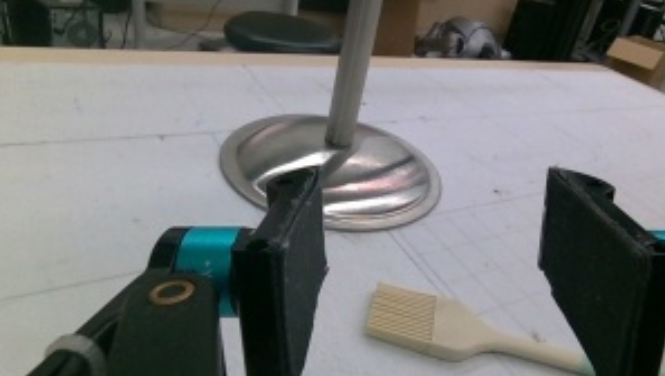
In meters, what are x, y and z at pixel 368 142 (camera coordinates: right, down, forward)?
(0.026, -0.033, 0.347)

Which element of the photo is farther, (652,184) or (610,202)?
(652,184)

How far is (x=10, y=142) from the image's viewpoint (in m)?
0.306

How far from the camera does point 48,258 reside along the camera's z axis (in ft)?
0.761

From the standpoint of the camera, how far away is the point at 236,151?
326 mm

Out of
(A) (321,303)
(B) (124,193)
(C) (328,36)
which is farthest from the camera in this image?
(C) (328,36)

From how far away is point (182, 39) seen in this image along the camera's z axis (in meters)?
2.055

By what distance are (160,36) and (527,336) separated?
2.075 m

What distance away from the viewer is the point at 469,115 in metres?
0.461

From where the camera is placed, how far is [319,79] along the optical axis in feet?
1.561

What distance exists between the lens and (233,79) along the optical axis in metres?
0.441

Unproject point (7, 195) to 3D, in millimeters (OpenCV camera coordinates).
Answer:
(-163, 4, 265)

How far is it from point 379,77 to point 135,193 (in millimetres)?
304

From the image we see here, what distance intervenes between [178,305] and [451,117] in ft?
1.360

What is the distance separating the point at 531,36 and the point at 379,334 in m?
3.253

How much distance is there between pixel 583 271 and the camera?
82 millimetres

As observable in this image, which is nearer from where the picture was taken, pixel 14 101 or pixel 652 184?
pixel 14 101

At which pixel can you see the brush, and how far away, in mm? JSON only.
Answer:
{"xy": [439, 321], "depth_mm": 225}
